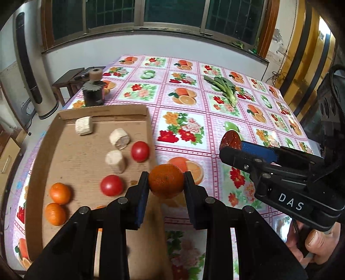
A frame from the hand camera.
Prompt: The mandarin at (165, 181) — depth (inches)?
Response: 4.1

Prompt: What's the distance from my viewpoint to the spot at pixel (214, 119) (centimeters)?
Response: 30.4

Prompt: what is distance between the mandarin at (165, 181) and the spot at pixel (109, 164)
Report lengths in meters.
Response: 0.104

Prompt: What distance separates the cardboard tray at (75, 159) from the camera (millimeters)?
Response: 195

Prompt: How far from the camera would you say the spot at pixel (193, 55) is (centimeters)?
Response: 106.9

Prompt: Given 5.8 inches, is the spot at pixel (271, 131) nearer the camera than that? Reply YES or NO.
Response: NO

